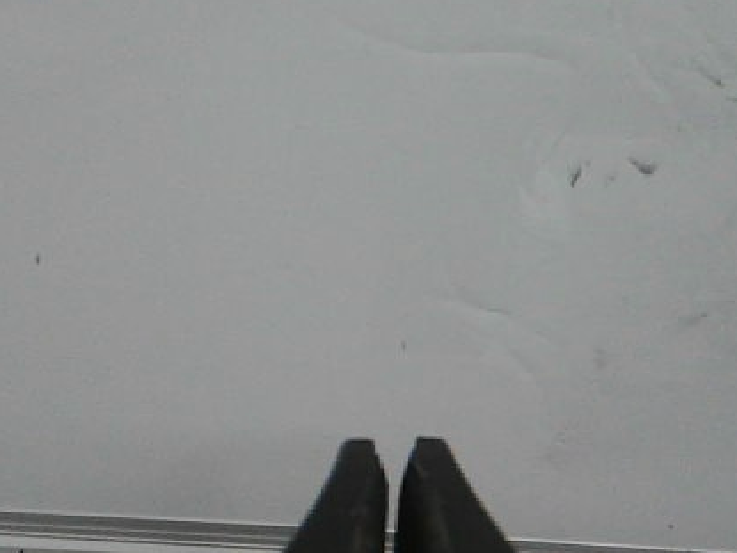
**How far does the surface at (432,104) sit from the board near (272,130)? No need to be exact.**
Just about 4 centimetres.

**How far off is the board near (272,130) from whoever took this picture? No need to be exact.**
Maybe 23 centimetres.

**How far into the scene is the surface at (219,320), counting from the camera? No need to be exact.**
25 centimetres.

**Range to the surface at (22,18)? No need to be exact.**
That's 23 centimetres.

**At what distance from the camera does the surface at (306,175) appear? No need to be exact.**
Around 23 centimetres.

**What's the spatial distance between the surface at (569,400) and the surface at (22,18)? No need to be exact.**
Roughly 18 centimetres.

**What's the camera depth reading for the surface at (240,388)? No need to be exact.**
I'd say 25 centimetres.

